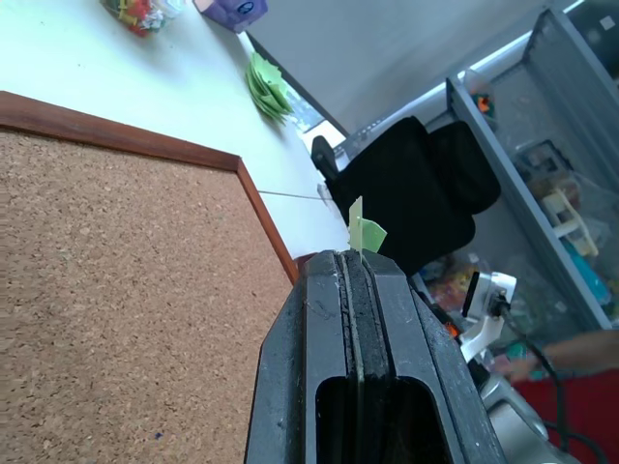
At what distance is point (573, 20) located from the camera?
1.276 meters

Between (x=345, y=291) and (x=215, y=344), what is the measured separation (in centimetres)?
14.2

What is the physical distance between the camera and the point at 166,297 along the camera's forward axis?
0.184 metres

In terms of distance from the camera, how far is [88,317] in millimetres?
144

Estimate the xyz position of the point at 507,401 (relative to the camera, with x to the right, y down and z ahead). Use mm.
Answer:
(140, 119, 266)

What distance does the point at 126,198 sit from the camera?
7.63 inches

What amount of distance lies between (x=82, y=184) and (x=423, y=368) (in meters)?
0.172

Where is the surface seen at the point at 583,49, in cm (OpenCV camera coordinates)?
(90.1, -60.5, 123.6)

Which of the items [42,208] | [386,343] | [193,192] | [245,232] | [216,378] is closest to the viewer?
[386,343]

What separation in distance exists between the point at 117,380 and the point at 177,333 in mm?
39

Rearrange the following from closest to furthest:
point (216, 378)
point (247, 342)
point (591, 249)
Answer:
point (216, 378) < point (247, 342) < point (591, 249)

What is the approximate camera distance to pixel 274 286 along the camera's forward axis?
11.13 inches

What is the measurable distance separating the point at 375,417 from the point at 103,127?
0.207m

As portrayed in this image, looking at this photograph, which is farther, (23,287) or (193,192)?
(193,192)

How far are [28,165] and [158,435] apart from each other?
12.0 centimetres

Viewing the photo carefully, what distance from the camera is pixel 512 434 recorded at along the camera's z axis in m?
0.245

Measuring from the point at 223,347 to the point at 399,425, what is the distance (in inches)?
6.09

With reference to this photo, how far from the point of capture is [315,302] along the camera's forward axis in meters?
0.072

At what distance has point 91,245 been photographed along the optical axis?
0.528 feet

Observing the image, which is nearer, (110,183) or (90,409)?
(90,409)

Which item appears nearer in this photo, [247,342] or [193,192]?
[247,342]

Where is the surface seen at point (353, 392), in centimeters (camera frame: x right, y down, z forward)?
(0.7, 2.5, 6.0)

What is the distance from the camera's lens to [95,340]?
0.465 ft
